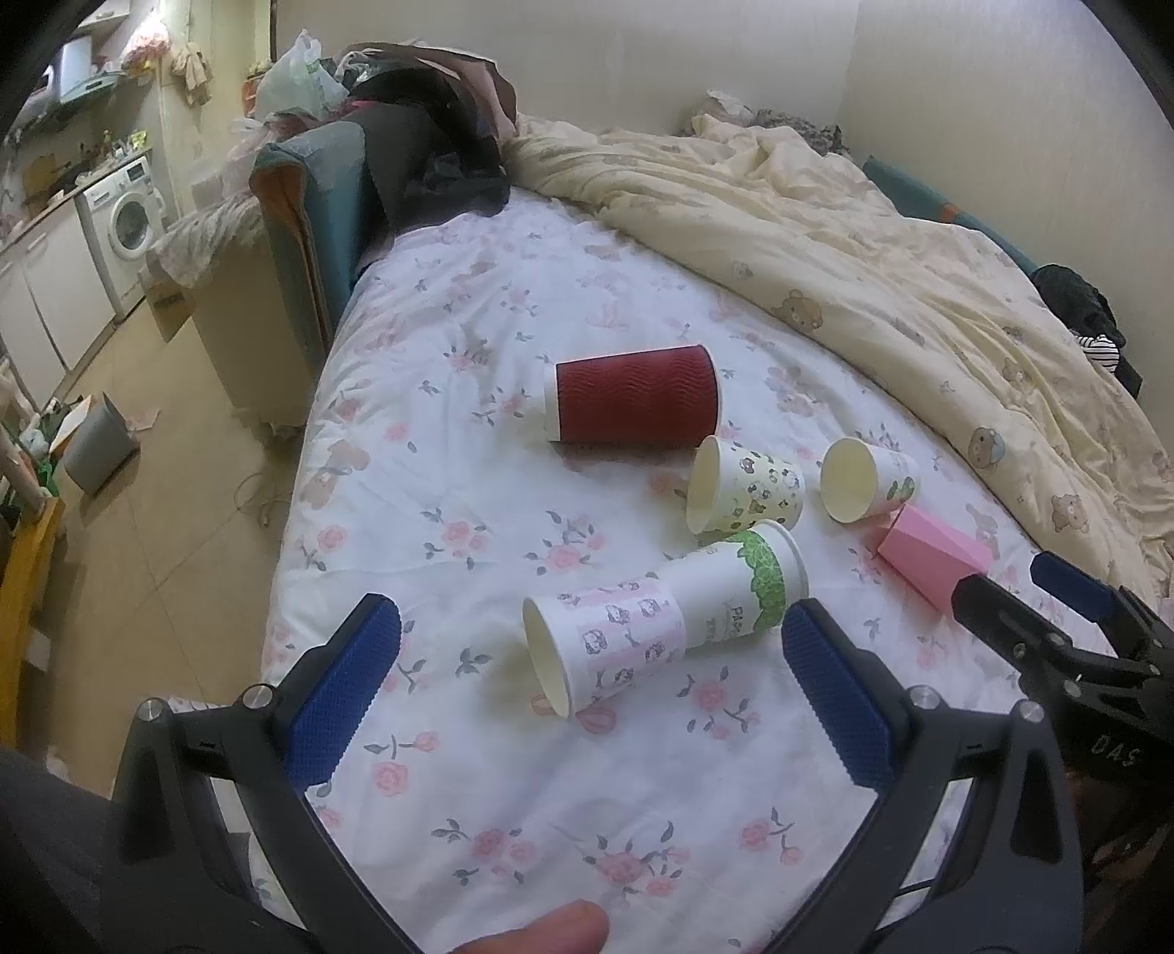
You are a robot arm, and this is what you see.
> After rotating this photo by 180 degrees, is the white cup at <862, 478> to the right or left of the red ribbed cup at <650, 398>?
left
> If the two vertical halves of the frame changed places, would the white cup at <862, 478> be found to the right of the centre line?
no
